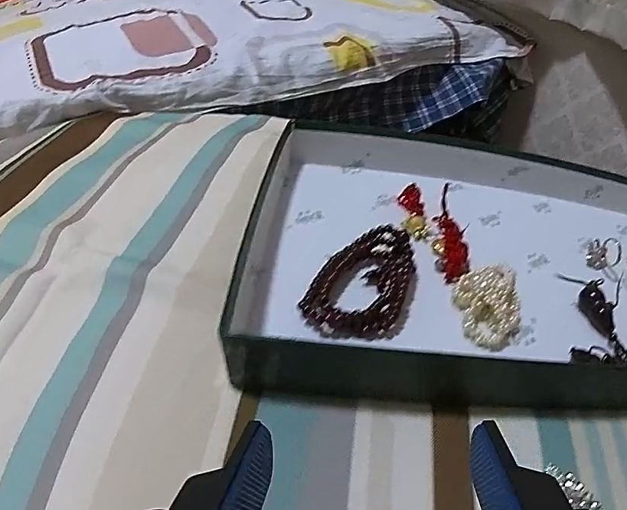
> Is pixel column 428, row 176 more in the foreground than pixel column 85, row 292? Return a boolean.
False
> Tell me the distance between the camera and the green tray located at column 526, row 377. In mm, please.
172
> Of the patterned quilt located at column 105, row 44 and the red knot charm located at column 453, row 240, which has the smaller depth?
red knot charm
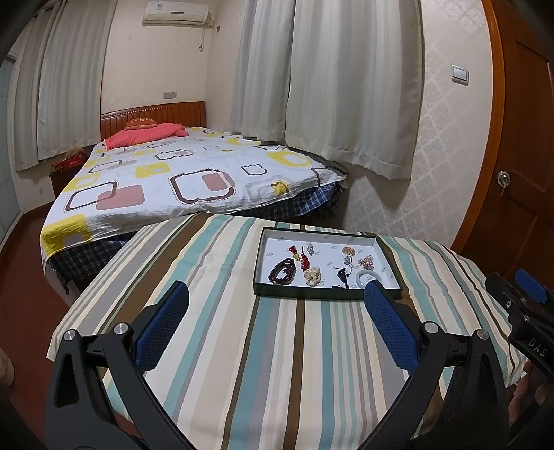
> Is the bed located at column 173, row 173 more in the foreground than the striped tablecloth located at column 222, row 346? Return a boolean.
False
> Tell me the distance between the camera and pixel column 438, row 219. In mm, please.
806
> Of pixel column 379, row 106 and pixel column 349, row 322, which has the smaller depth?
pixel column 349, row 322
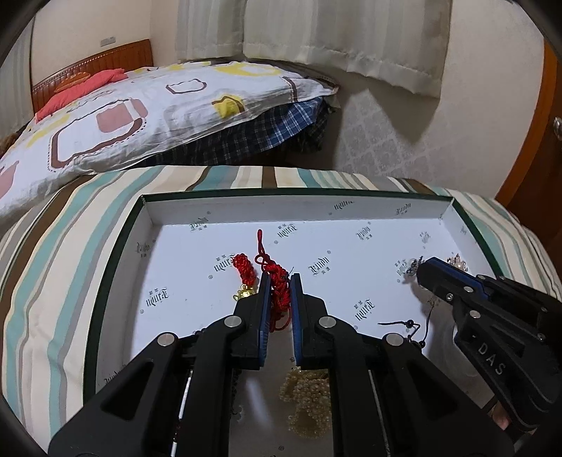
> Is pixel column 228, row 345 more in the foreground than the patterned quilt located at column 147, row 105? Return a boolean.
True
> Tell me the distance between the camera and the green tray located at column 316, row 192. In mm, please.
174
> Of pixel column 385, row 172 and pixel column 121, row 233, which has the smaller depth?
pixel column 121, row 233
